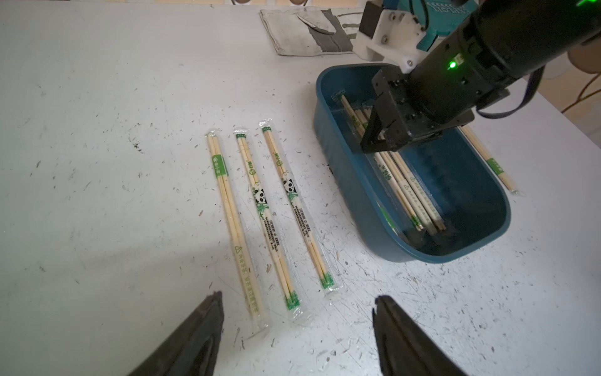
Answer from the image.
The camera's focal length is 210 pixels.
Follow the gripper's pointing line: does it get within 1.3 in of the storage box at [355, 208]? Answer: No
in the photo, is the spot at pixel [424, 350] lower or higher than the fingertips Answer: In the photo, the spot at pixel [424, 350] appears lower than the fingertips.
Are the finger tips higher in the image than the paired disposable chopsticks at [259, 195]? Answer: No.
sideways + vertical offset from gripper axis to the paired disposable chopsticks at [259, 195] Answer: It's 4.7 cm left and 3.0 cm down in the gripper's frame.
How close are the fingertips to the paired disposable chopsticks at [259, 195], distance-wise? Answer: Estimated at 16.0 cm.
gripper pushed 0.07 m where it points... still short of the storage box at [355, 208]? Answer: Yes
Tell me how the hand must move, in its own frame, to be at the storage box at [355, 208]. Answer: The hand-frame displacement from the fingertips to the storage box at [355, 208] is 6.2 cm right, 3.9 cm down and 13.9 cm forward.
